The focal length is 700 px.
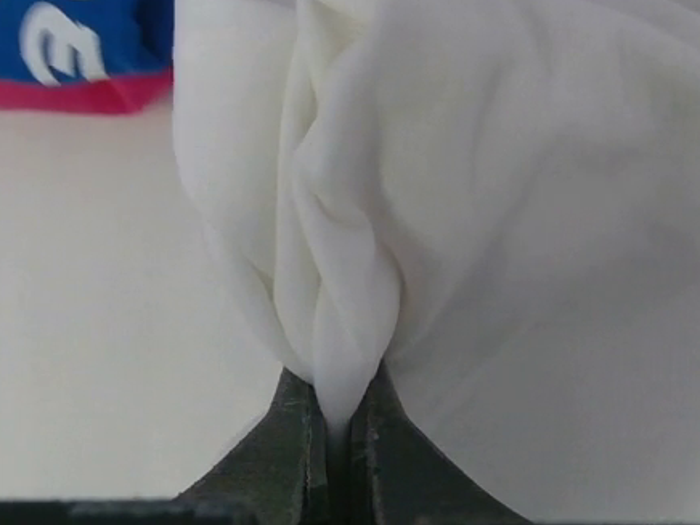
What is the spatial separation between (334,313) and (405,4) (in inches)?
2.13

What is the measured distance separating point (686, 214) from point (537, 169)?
0.146 feet

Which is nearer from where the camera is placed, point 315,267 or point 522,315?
point 315,267

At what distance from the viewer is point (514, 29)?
5.26 inches

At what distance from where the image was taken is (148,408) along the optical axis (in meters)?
0.29

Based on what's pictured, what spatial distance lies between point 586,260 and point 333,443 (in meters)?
0.09

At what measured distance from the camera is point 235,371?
264 millimetres

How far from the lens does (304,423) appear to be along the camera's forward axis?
0.335 feet

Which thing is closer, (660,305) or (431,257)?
(431,257)

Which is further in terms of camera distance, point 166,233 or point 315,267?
point 166,233

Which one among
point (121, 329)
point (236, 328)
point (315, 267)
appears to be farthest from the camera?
point (121, 329)

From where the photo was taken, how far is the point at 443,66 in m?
0.13

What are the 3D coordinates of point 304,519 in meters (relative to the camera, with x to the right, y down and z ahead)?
(-0.005, 0.025, 0.067)

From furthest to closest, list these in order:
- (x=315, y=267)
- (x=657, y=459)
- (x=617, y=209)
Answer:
(x=657, y=459)
(x=617, y=209)
(x=315, y=267)

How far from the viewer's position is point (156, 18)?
214 mm

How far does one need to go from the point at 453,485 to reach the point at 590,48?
0.336 ft

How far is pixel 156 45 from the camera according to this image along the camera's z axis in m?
0.22

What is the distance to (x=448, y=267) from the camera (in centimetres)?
14.1

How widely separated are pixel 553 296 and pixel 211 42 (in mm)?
96

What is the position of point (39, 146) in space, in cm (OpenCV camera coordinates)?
(-13.6, -5.1, 30.5)

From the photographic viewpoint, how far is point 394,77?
0.12 meters

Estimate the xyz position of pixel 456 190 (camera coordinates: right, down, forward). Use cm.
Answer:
(2.1, -1.4, 13.6)

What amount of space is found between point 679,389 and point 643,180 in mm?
57
